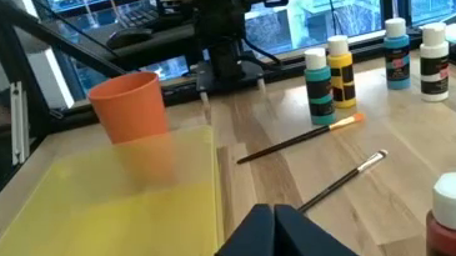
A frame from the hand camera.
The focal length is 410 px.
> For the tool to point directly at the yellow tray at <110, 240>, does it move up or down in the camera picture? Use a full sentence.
In my own camera frame, to point at the yellow tray at <110, 240> I have to go down.
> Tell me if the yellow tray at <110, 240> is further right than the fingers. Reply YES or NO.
NO
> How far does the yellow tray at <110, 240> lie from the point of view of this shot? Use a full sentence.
The yellow tray at <110, 240> lies at roughly 0.424 meters from the camera.
